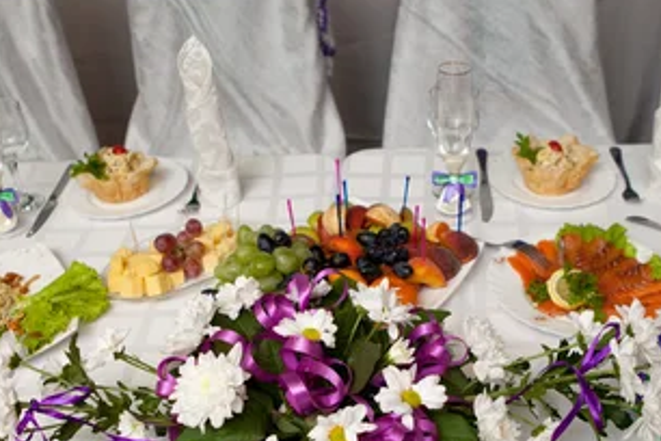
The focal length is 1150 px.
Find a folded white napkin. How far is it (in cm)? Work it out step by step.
Pixel: (208, 128)
Endpoints: (189, 37), (225, 210)
Size in the image = √((225 - 189)² + (210 - 37)²) = 177 px
Physical size ≈ 23.5 cm
Distance from the camera = focal length · physical size / size in the image = 1150 · 23.5 / 177 = 152.7 cm
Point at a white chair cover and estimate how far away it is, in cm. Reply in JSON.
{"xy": [227, 11], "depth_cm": 209.3}
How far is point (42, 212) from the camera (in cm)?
154.9
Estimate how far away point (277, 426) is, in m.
1.054
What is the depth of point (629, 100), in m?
2.681
